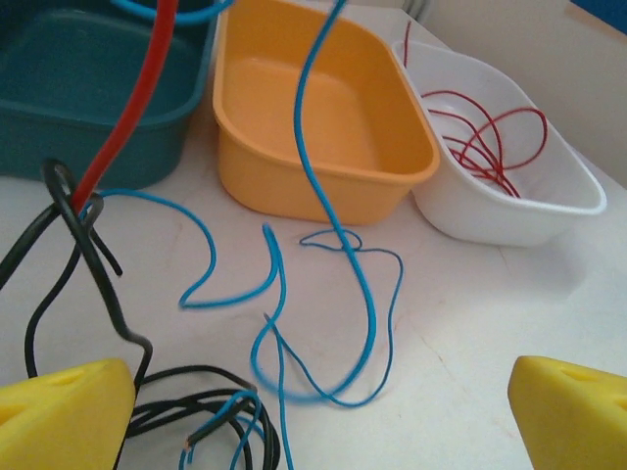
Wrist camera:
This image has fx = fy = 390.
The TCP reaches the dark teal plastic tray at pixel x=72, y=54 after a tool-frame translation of 8 inches left, 3 inches up and 11 inches forward.
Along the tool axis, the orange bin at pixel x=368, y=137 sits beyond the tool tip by 12 inches.
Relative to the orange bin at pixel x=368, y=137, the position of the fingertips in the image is lower.
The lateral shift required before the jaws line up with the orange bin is 2 inches right.
